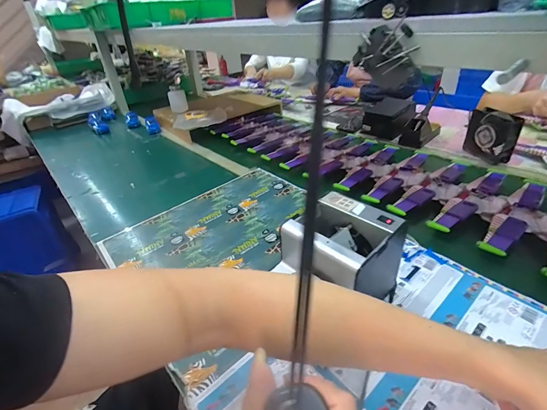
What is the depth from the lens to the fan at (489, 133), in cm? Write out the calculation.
Edge pixels: (467, 129), (516, 143)
Real size across the view ≈ 13.8 cm
Size in pixels = √((516 - 467)² + (143 - 129)²) = 51 px
Focal length ≈ 290 px
Distance from the camera = focal length × real size / size in pixels = 290 × 13.8 / 51 = 78.5 cm
